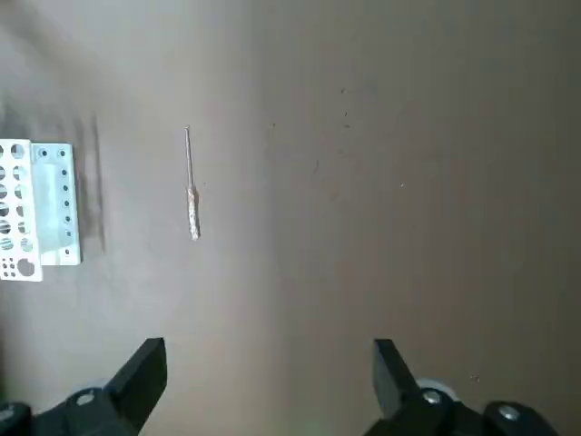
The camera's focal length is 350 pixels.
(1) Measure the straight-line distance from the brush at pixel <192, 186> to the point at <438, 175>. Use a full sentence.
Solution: The segment joining the brush at pixel <192, 186> and the point at <438, 175> has a length of 16 inches.
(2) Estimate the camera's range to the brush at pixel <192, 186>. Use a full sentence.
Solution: The estimated depth of the brush at pixel <192, 186> from the camera is 24 inches.
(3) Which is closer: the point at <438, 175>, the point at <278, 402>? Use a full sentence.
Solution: The nearer to the camera, of the point at <438, 175> and the point at <278, 402>, is the point at <438, 175>.
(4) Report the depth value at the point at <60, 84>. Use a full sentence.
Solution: Seen from the camera, the point at <60, 84> lies at a depth of 24 inches.
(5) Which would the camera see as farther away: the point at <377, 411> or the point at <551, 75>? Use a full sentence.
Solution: As for the point at <377, 411> and the point at <551, 75>, the farther away is the point at <377, 411>.
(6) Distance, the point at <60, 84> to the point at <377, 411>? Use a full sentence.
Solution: A string stretched from the point at <60, 84> to the point at <377, 411> would measure 32 inches.
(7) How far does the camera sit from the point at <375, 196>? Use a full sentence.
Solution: The depth at the point at <375, 196> is 23 inches.
